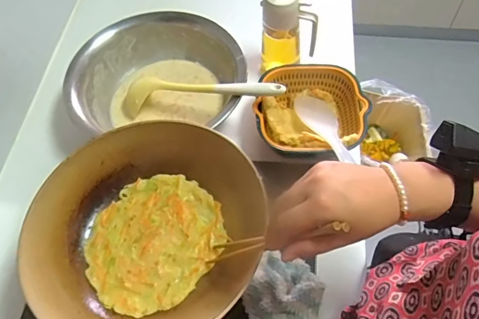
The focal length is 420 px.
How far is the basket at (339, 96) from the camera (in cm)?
71.1
